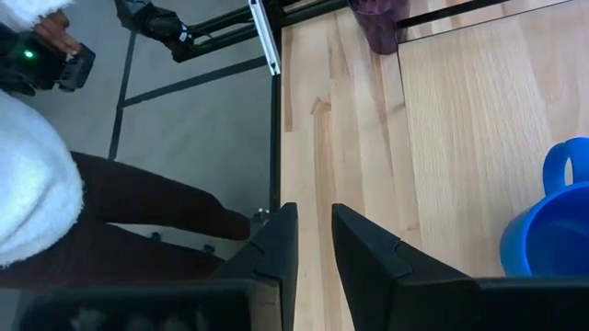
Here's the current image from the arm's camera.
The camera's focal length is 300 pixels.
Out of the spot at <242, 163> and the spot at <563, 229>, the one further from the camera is the spot at <242, 163>.
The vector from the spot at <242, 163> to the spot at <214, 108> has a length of 0.46 m.
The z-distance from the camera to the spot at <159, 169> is 1.90 m.
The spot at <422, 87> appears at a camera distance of 0.32 m.
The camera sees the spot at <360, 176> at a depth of 0.47 m.
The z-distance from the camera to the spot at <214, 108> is 1.86 m.
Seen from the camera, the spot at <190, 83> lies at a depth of 2.02 m.
